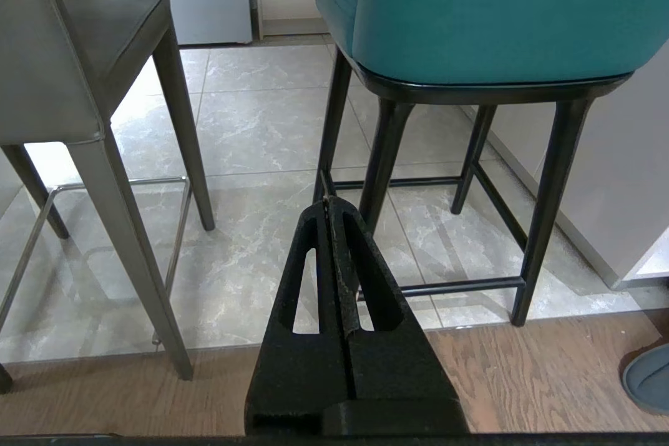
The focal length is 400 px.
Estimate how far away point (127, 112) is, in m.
1.613
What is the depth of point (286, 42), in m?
2.150
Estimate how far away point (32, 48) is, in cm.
36.4
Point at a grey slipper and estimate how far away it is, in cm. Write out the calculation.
Position in the image: (661, 374)
Edge pixels: (656, 347), (656, 413)
Apparent size = 413 − 347 = 66 px
Actual size ≈ 12.2 cm
Depth = focal length × actual size ÷ apparent size = 400 × 12.2 ÷ 66 = 73.9 cm
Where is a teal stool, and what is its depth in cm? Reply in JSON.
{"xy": [487, 37], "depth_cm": 43.0}
